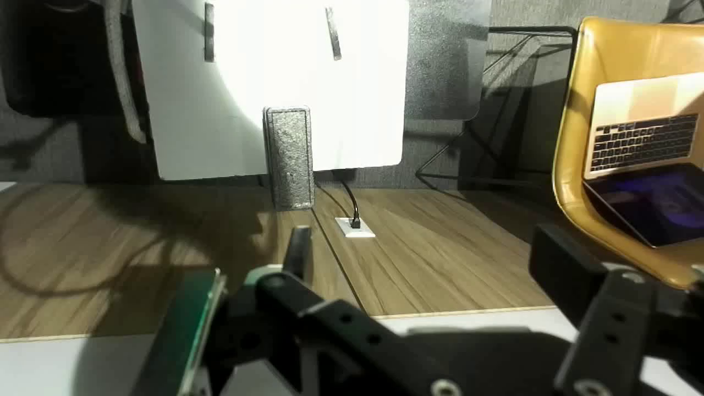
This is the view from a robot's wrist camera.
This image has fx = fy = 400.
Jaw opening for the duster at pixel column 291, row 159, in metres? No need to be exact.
0.05 metres
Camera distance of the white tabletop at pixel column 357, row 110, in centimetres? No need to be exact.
49 centimetres
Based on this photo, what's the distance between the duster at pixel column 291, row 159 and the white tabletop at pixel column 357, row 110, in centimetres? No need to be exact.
10 centimetres
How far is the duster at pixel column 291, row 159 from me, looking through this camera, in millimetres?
471 millimetres
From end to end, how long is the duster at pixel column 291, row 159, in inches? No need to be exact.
5 inches
